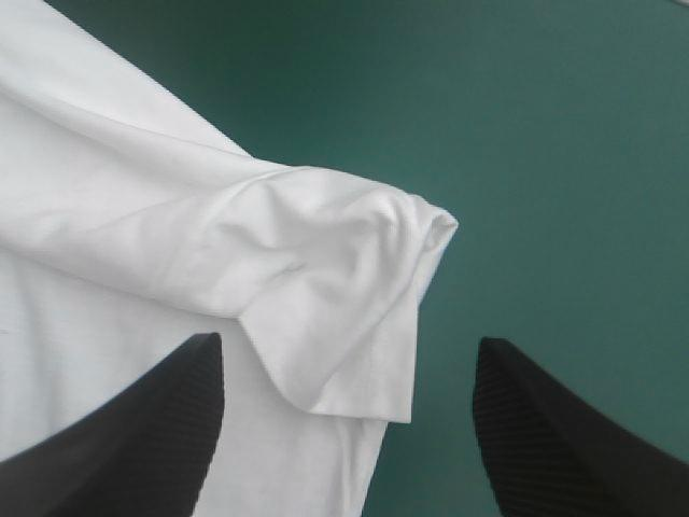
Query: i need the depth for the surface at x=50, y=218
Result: ~28.1 cm
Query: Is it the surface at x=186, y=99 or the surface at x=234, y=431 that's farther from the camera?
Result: the surface at x=186, y=99
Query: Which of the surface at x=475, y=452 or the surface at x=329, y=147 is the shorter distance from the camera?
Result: the surface at x=475, y=452
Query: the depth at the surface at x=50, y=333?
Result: ~27.2 cm
